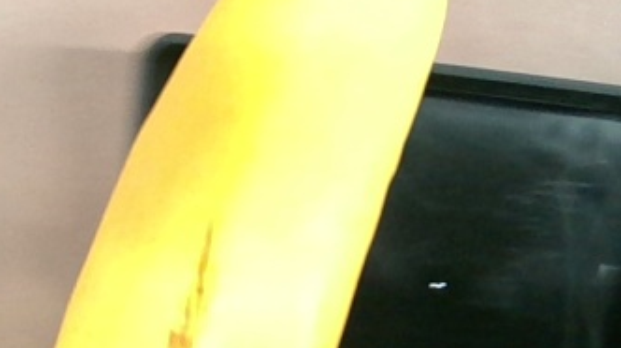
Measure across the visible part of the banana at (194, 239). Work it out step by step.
Real span ≈ 4.0 cm
Edge pixels: (106, 214), (354, 285)
Apparent span = √((354 − 106)² + (285 − 214)²) = 258 px
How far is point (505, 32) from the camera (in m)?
0.375
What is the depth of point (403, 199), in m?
0.391
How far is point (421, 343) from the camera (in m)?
0.403
